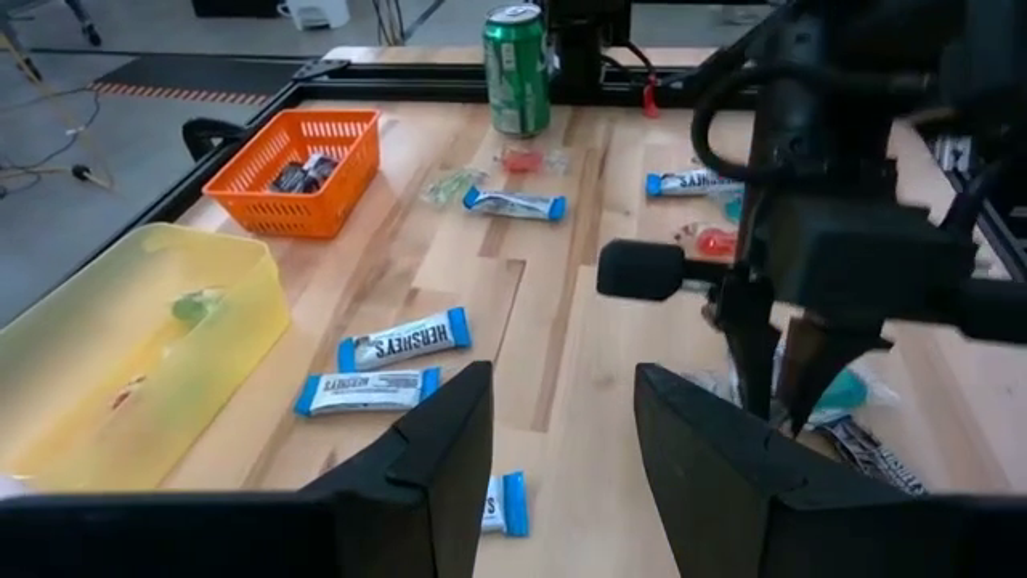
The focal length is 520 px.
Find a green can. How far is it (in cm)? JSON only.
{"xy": [515, 31], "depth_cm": 49.3}
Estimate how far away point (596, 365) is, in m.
0.35
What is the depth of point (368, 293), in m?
0.42
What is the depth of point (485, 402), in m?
0.09
